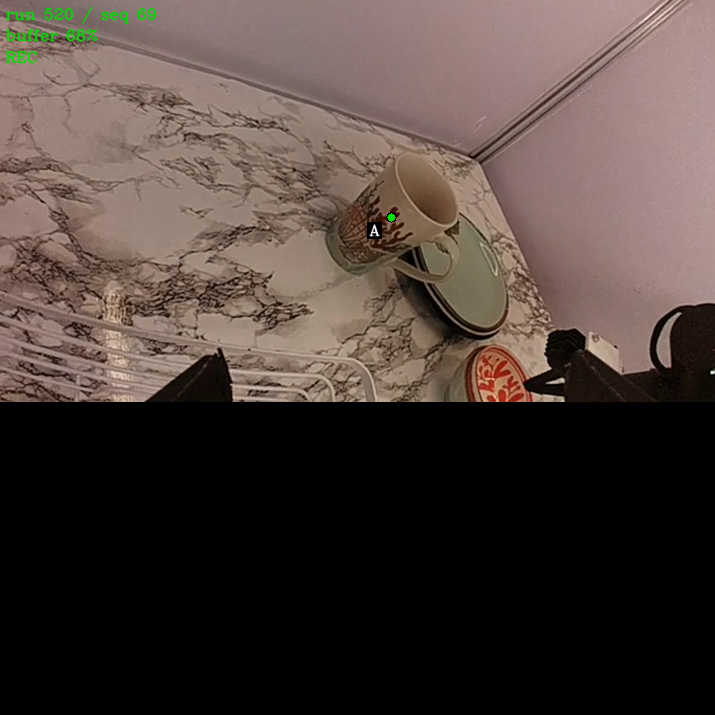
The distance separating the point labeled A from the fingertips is 307 mm.
